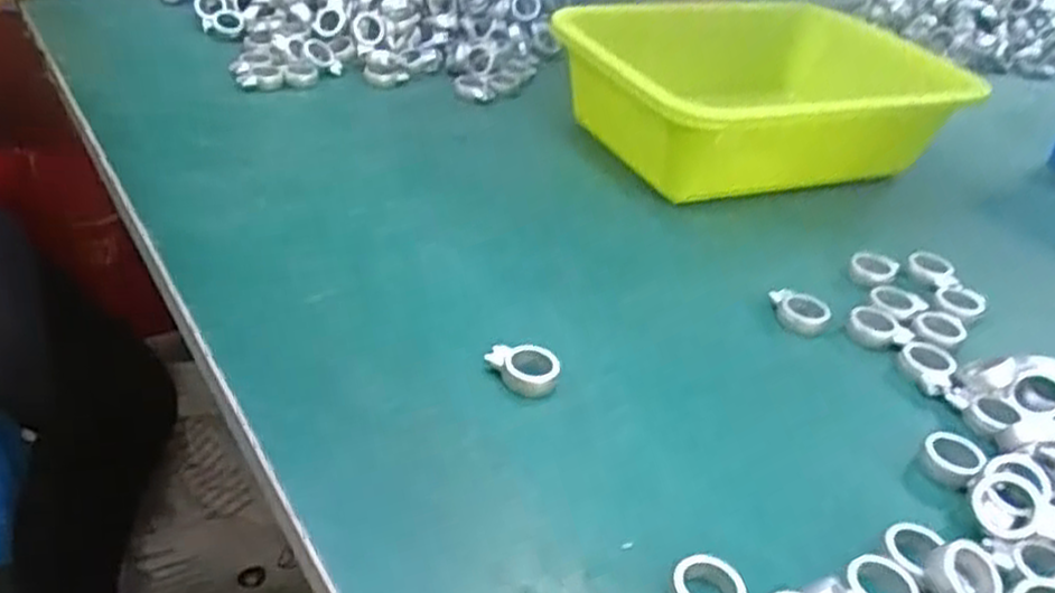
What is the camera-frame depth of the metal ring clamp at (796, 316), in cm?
46.5
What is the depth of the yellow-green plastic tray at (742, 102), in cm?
62.1
